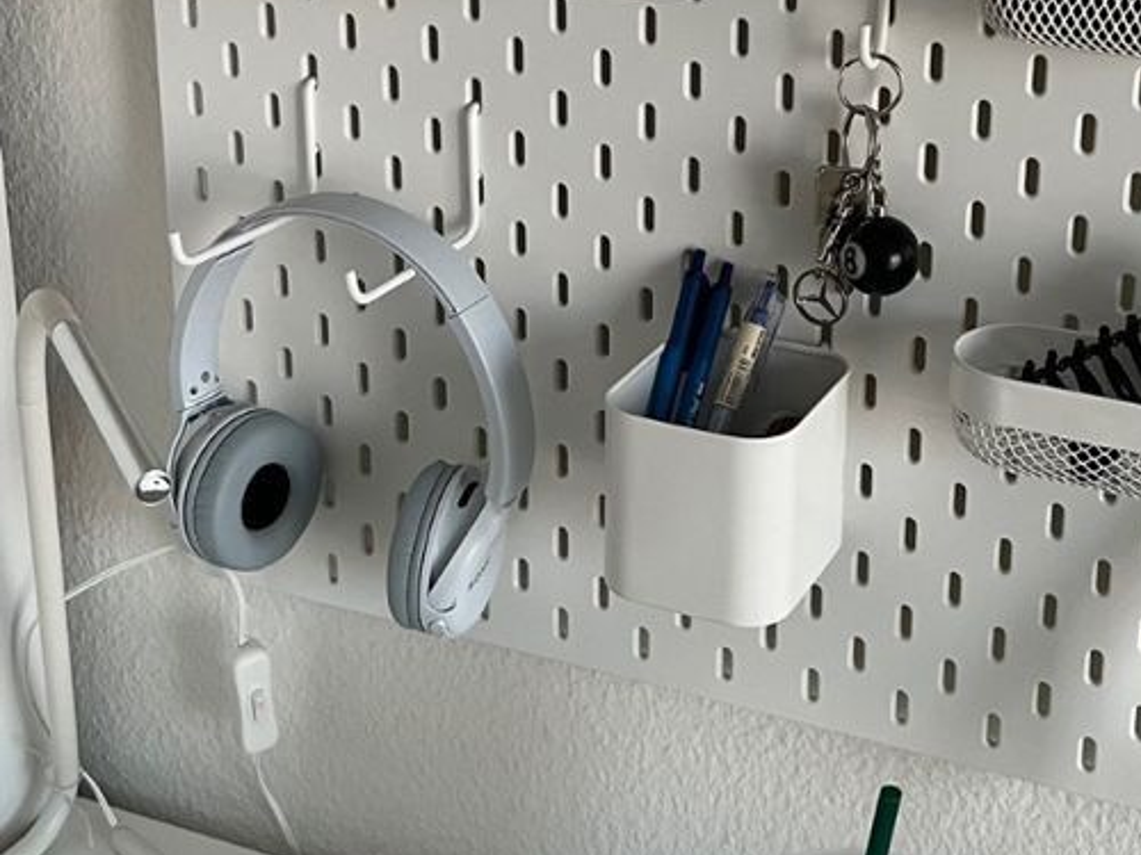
Do you know how wide the headphone headband @ (x=414, y=254) is? Report lengths in centimetres.
12.8 centimeters wide.
From the camera, how far is the white over-ear headphone @ (x=284, y=459)? Report lengths in centimetres.
The camera is 120.7 centimeters from the white over-ear headphone @ (x=284, y=459).
I'm about to grab the white over-ear headphone @ (x=284, y=459). How wide is it? Report lengths in centimetres.
Best guess: 17.0 centimeters.
Please give distance of the headphone headband @ (x=414, y=254) from the white over-ear headphone @ (x=284, y=459). Report lengths in centimetres.
I'd say 12.5 centimeters.
